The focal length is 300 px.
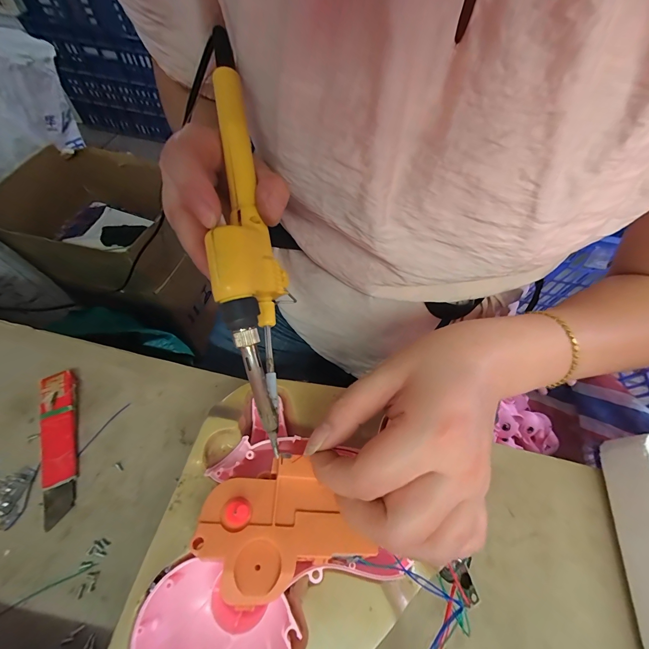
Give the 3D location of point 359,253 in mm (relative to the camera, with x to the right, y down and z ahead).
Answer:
(28, -57, 242)

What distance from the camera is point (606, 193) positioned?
15.6cm

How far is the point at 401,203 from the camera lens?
0.19m

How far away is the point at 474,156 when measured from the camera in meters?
0.16

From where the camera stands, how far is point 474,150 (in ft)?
0.51

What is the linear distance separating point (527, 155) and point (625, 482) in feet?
0.76

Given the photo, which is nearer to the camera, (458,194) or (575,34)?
(575,34)

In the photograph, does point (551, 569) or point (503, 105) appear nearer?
point (503, 105)

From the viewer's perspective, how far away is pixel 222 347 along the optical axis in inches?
14.26

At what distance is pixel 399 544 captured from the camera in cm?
11.6

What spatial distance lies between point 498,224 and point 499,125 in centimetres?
5.1

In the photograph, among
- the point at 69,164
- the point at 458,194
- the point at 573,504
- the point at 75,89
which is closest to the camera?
the point at 458,194

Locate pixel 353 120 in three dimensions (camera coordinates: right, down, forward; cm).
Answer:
(1.6, -11.2, 16.6)

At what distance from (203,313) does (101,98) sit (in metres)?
1.37

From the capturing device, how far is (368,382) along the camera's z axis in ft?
0.50

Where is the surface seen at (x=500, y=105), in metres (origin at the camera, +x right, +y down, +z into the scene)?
(0.083, -0.103, 0.141)

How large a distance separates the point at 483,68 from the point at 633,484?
0.896 feet

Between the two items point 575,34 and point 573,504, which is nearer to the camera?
point 575,34

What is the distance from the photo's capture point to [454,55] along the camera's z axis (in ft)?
0.49

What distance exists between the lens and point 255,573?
0.436 feet

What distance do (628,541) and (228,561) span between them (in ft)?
0.85

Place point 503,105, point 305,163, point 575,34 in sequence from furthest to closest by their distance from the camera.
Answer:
point 305,163 > point 503,105 > point 575,34

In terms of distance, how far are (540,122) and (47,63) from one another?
1.05 m
